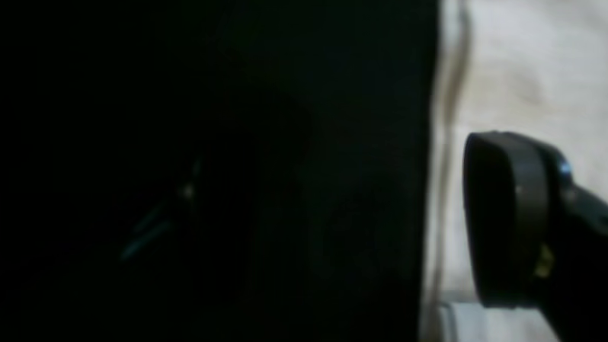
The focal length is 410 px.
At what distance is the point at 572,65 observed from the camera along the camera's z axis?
15.2cm

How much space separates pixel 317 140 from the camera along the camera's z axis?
0.151 metres

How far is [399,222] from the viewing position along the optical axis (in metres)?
0.147

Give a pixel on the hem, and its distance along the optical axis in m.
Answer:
(446, 91), 0.149 m

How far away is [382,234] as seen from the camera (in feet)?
0.486

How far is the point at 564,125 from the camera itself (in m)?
0.152

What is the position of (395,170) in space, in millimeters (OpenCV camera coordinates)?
(34, 0, 148)

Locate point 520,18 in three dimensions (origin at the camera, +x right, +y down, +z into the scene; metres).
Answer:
(0.084, -0.060, 0.152)

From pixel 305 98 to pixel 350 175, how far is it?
0.032 meters

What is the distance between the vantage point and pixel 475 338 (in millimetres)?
140

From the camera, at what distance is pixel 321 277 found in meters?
0.149

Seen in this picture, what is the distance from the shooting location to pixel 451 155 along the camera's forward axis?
14.8 centimetres

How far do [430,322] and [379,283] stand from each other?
24 millimetres

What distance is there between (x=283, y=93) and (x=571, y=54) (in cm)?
11.5

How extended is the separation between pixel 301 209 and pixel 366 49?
63 mm
